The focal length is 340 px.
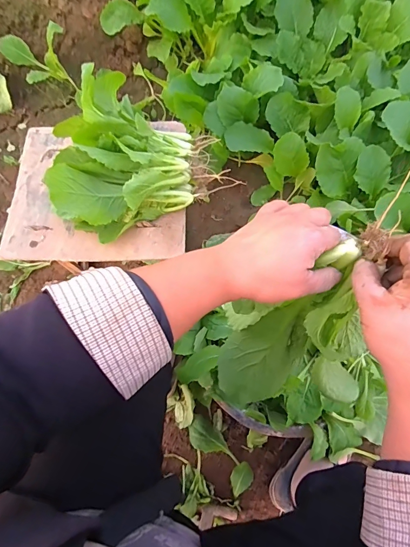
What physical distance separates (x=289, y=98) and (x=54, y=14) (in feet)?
2.131

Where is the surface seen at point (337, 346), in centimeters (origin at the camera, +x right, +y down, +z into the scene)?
(14.7, 8.1, 36.3)

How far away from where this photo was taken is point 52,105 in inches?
37.22

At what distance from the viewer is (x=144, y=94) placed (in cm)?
96.2

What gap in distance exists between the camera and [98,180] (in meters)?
0.563

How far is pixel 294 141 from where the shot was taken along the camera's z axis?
70.9 cm

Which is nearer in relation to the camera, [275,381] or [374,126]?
[275,381]

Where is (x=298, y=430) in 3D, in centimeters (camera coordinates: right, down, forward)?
(16.1, 26.9, 56.1)

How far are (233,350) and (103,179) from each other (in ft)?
1.155

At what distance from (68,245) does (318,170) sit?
509 mm

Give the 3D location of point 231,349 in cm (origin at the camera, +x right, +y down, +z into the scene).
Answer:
(3.5, 9.6, 42.3)

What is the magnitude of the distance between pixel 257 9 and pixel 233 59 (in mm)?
149

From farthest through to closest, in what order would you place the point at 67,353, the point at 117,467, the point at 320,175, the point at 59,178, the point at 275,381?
the point at 320,175 → the point at 59,178 → the point at 275,381 → the point at 117,467 → the point at 67,353

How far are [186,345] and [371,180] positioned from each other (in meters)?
0.526

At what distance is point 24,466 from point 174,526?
0.180 metres

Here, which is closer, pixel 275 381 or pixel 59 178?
pixel 275 381

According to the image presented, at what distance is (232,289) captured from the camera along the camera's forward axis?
272mm

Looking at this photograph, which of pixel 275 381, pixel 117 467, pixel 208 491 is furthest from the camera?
pixel 208 491

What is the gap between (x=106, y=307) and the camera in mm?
251

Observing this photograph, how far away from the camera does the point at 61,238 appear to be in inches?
24.39

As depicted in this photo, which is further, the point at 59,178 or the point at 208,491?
the point at 208,491

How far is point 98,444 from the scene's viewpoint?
0.343m

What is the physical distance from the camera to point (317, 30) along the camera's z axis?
865mm
